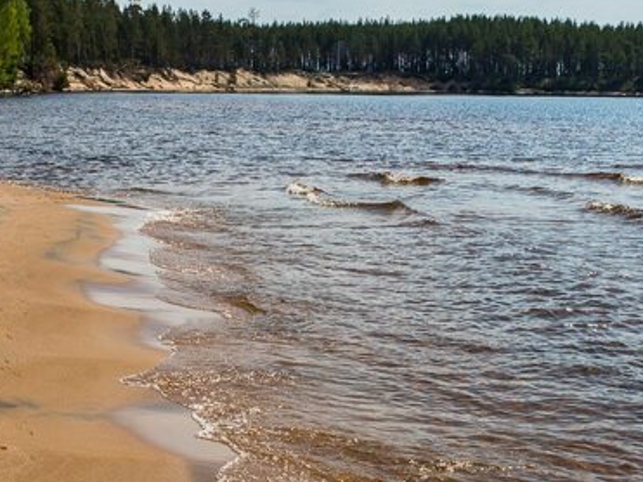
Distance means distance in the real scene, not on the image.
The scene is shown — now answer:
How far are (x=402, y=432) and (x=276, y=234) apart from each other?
13.5 metres

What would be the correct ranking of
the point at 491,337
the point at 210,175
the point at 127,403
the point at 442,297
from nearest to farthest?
the point at 127,403, the point at 491,337, the point at 442,297, the point at 210,175

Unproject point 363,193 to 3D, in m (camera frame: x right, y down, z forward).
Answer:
(1.50, -1.67, 31.80)

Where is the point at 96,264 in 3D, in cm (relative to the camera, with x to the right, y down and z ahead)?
(-429, 46, 1674)

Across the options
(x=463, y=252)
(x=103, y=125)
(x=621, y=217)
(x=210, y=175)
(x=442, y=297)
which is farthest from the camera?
(x=103, y=125)

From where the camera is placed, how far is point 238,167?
3987cm

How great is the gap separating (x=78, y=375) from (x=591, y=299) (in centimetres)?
917

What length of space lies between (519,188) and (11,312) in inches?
973

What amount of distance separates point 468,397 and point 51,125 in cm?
5788

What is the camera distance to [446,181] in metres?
36.2

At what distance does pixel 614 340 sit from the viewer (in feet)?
41.4

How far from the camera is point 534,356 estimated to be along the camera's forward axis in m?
11.8

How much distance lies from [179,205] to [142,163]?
43.6ft

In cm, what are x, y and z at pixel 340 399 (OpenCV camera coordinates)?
(22, 179, 976)

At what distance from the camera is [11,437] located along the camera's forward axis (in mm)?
7741

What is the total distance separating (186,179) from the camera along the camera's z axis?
3455 centimetres

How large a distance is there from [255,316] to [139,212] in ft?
40.8

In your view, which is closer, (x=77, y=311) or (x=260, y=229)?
(x=77, y=311)

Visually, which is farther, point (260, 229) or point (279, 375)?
point (260, 229)

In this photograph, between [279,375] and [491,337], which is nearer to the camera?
[279,375]

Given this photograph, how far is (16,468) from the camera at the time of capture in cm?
710

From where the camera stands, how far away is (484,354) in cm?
1182

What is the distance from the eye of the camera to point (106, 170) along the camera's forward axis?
3663cm
